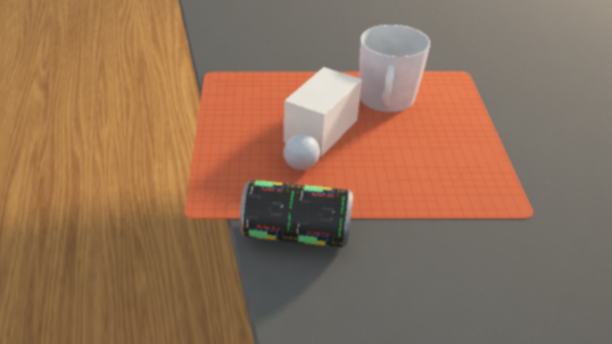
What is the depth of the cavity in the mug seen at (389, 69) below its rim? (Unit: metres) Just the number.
0.09
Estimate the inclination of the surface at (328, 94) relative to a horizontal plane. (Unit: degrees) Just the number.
0
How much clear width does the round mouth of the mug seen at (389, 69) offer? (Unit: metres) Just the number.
0.10
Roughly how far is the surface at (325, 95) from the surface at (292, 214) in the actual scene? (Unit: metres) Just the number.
0.22
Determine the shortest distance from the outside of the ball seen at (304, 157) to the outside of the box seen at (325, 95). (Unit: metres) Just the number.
0.01
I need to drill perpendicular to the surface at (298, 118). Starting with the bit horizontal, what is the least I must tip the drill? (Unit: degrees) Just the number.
0
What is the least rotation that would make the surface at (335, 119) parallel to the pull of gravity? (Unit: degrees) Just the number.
0
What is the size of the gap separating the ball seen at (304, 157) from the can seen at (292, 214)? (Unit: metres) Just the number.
0.07
